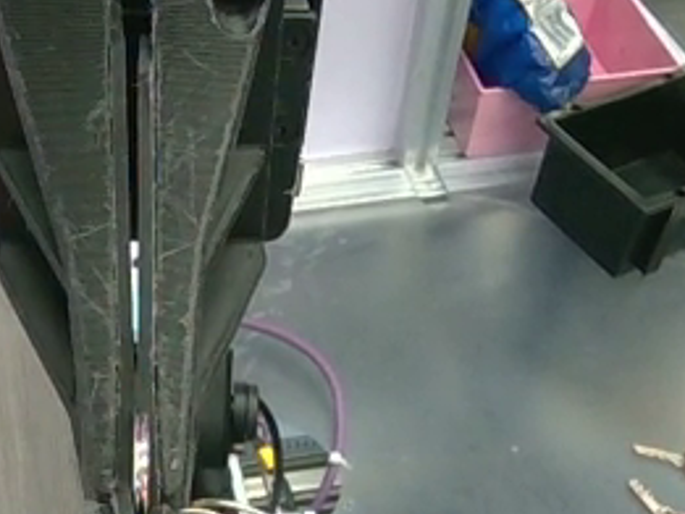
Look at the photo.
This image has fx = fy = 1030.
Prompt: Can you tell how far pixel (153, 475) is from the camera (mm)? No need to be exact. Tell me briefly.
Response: Somewhere near 145 millimeters.

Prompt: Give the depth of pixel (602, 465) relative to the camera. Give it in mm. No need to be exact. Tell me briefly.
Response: Its depth is about 693 millimeters.

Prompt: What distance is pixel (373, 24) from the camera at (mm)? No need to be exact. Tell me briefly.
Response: Estimated at 826 millimeters.

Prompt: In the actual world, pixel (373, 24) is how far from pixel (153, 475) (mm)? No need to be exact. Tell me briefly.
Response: That's roughly 713 millimeters.

